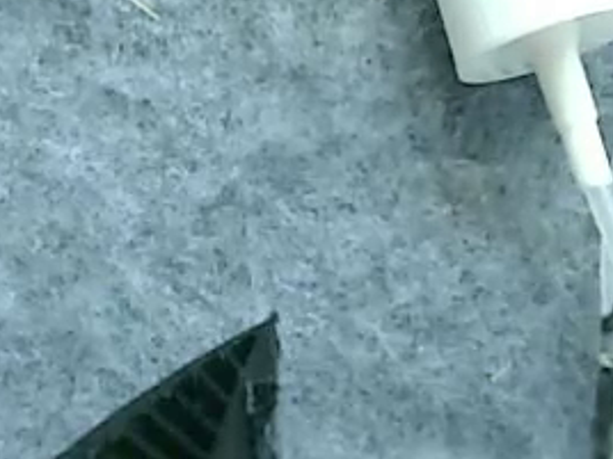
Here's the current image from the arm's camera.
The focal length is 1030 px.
The spot at (431, 174) is how far from the camera (inches)?
Estimated at 5.3 inches.
Tell me how far into the scene the spot at (104, 133) sits, measured from the camera. Report lengths in inches.
Roughly 5.4 inches.
So how far is the spot at (104, 133) from the spot at (369, 170) (inches)?
Roughly 1.4 inches in a straight line.
At what distance from the camera does the spot at (369, 170) appear (inches)?
That's 5.4 inches.
